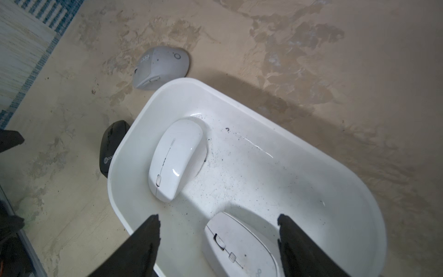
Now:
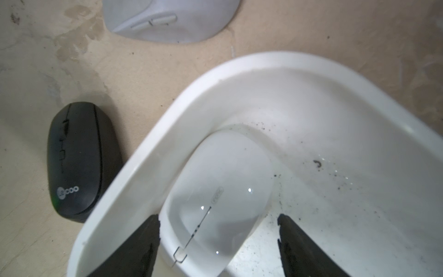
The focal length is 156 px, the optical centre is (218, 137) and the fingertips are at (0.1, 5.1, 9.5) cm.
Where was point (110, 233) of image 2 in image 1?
[124, 167]
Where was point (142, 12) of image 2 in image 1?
[146, 77]
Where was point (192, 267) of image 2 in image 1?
[164, 187]
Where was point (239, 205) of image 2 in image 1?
[182, 145]
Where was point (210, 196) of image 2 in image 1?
[170, 143]
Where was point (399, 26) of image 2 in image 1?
[254, 65]
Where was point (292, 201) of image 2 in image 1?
[218, 150]
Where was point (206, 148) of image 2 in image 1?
[172, 127]
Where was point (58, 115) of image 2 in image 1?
[107, 129]
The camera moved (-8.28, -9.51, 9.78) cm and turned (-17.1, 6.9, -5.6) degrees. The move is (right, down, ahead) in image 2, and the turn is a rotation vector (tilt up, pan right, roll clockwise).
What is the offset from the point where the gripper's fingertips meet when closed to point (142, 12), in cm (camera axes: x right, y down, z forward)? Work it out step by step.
In image 1: (146, 77)
Lens distortion: small
With the camera's turn undone = (146, 77) rotated by (17.1, -6.9, 5.6) degrees = (114, -4)
Parallax in x = 114 - 142 = -28 px
Pixels from centre = 114 - 218 = -104 px
Depth = (focal length * move right - pixels from centre * move ahead) / parallax = (156 * (-8.28) - (-104) * 9.78) / (-28) = (-1291.68 - (-1017.12)) / (-28) = -274.56 / (-28) = 9.8 cm
Right of the camera: about -4.8 cm
Down from the camera: about -7.3 cm
From the fingertips = (right, down, depth) - fingertips = (-4.8, -7.3, 9.8) - (0.1, 5.1, 9.5) = (-4.9, -12.4, 0.3) cm
Between the fingers? no
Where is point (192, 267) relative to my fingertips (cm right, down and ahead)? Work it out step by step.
In image 1: (164, 187)
Lens distortion: small
With the camera's turn undone = (164, 187) rotated by (17.1, -6.9, 5.6) degrees = (142, 134)
Parallax in y = 134 - 267 = -133 px
Pixels from centre = 134 - 137 = -3 px
Depth = (focal length * move down - pixels from centre * move ahead) / parallax = (156 * (-9.51) - (-3) * 9.78) / (-133) = (-1483.56 - (-29.34)) / (-133) = -1454.22 / (-133) = 10.9 cm
Right of the camera: about -1.9 cm
Down from the camera: about 8.5 cm
From the fingertips = (right, down, depth) - fingertips = (-1.9, 8.5, 10.9) - (0.1, 5.1, 9.5) = (-2.0, 3.4, 1.4) cm
Between the fingers? no
